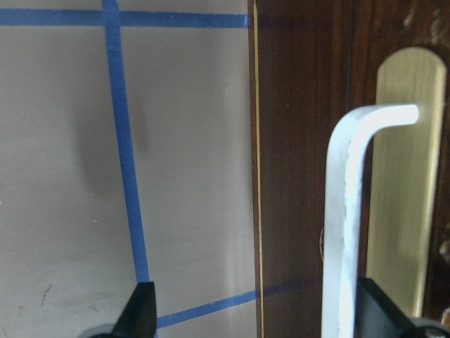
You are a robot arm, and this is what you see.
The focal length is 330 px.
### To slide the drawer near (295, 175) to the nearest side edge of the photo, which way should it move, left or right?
Right

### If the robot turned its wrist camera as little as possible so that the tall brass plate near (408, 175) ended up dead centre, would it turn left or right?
Right

